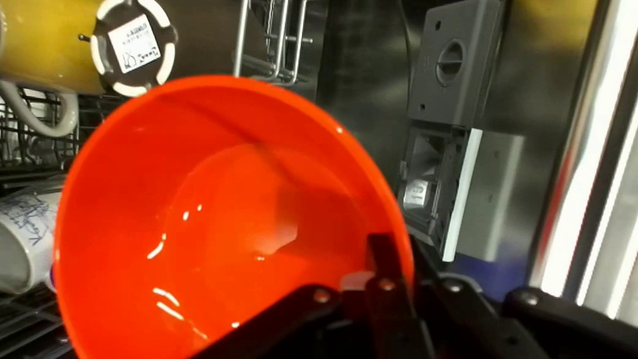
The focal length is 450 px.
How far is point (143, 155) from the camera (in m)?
0.18
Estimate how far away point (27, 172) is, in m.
0.43
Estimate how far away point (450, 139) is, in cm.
38.1
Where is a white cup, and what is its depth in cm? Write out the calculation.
Pixel: (7, 228)
Edge pixels: (6, 197), (36, 284)
Span in the image = sqrt((36 - 6)**2 + (284 - 197)**2) = 92 px
Real span ~ 7.8 cm
Depth = focal length * real span / span in the image = 450 * 7.8 / 92 = 38.2 cm
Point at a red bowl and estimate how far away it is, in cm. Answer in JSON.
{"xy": [228, 198], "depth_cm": 19.9}
